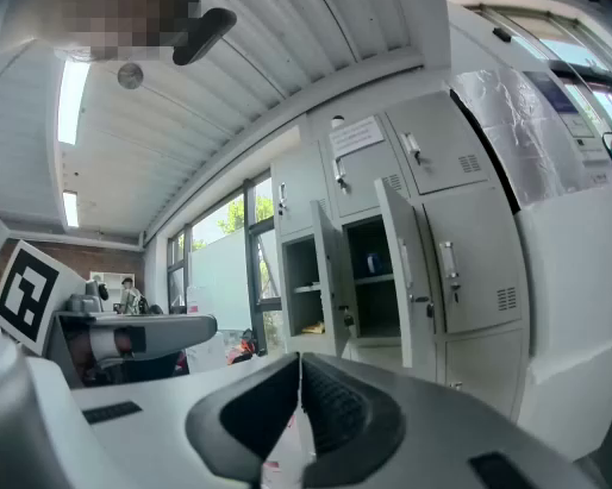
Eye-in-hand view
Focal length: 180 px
**Question:** What's the camera's distance to pixel column 279, row 325?
A: 3.3 m
B: 6.1 m
C: 11.2 m
D: 1.8 m
**Answer:** D

**Question:** So how far away from us is pixel column 367, row 114 in this picture?
A: 5.0 m
B: 2.6 m
C: 1.4 m
D: 0.7 m
**Answer:** D

**Question:** How far do you reckon pixel column 279, row 325 is from pixel column 313, row 315?
A: 1.6 m
B: 3.1 m
C: 2.2 m
D: 1.1 m
**Answer:** D

**Question:** In this picture, how far from the camera is pixel column 449, row 292?
A: 0.3 m
B: 0.8 m
C: 0.5 m
**Answer:** C

**Question:** Determine the additional camera distance of pixel column 181, row 175 over pixel column 313, row 315.
A: 1.3 m
B: 2.7 m
C: 5.3 m
**Answer:** A

**Question:** Find out if pixel column 232, row 187 is farther than 4.9 m from the camera
A: No
B: Yes
**Answer:** A

